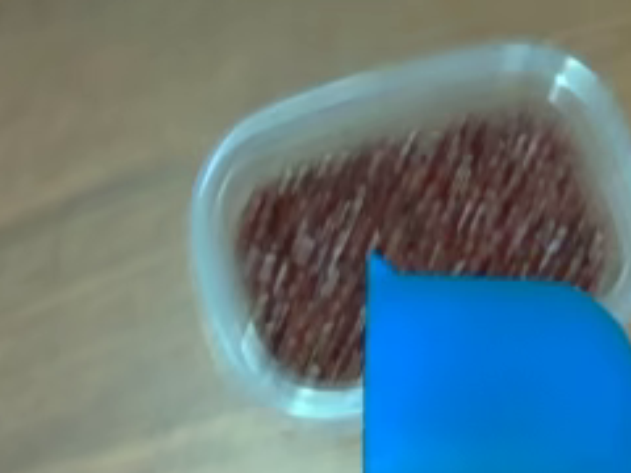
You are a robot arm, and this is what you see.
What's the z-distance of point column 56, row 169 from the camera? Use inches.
around 15.4 inches

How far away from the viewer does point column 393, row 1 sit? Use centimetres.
around 40.4 centimetres

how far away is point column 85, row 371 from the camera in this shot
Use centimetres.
around 36.5 centimetres

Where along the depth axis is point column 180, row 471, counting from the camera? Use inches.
around 13.8 inches

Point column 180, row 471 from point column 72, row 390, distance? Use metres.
around 0.057 metres

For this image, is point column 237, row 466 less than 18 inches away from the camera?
yes

